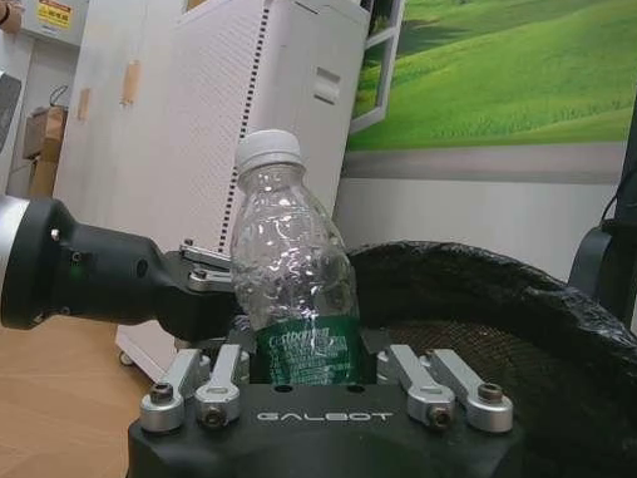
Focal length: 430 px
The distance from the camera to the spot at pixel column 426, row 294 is 23 cm.
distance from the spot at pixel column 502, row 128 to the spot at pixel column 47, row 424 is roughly 115 cm
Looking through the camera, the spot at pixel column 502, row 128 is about 96 cm away.
